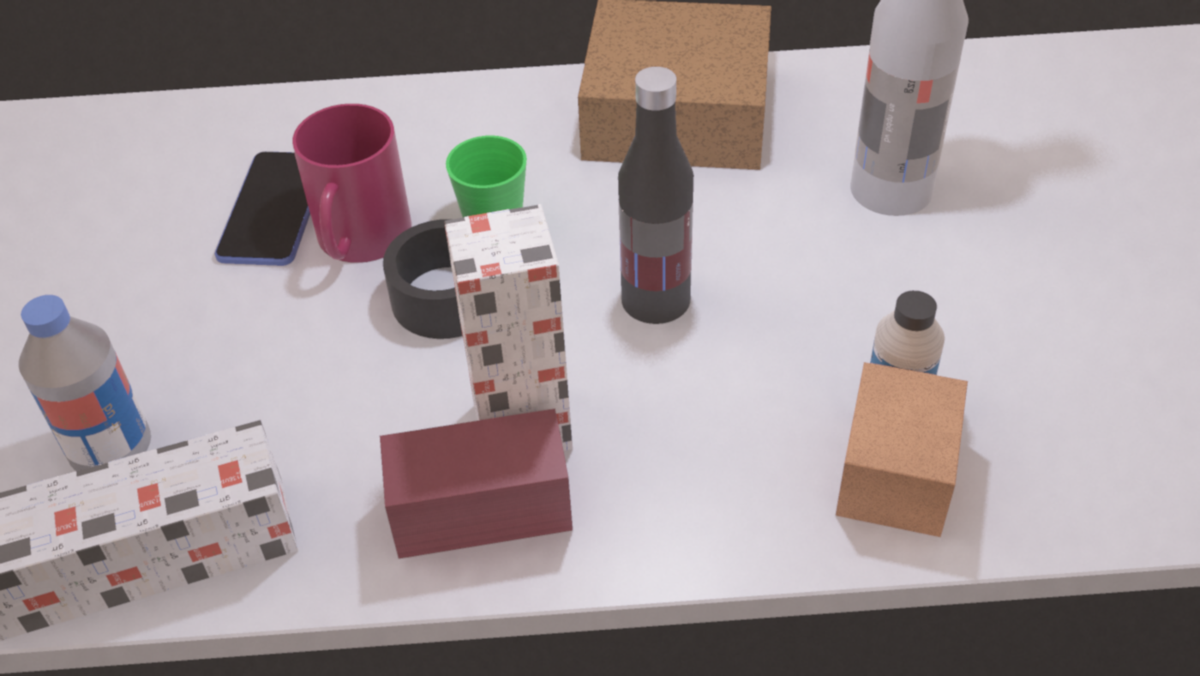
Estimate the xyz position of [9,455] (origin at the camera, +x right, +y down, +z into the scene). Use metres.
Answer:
(-0.468, 0.093, 1.041)

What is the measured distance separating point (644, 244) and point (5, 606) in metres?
0.534

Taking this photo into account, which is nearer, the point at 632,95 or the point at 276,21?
the point at 632,95

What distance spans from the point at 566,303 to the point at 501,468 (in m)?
0.239

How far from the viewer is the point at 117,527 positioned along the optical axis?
0.902m

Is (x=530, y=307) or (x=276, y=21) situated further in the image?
(x=276, y=21)

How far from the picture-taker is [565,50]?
106.77 inches

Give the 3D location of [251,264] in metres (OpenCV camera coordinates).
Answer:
(-0.312, -0.066, 1.178)

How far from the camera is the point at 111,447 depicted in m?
1.005

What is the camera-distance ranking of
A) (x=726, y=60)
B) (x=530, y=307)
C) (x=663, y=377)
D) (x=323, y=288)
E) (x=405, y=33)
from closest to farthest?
1. (x=530, y=307)
2. (x=663, y=377)
3. (x=323, y=288)
4. (x=726, y=60)
5. (x=405, y=33)

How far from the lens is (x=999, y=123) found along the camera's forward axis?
4.203ft

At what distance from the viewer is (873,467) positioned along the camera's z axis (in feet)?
3.037

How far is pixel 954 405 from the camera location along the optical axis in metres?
0.961

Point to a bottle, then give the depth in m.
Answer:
[656,207], 1.018 m

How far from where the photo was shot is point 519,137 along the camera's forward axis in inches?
50.80

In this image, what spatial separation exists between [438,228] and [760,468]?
1.149ft

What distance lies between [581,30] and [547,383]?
6.291 ft

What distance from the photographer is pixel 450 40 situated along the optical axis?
274.7cm
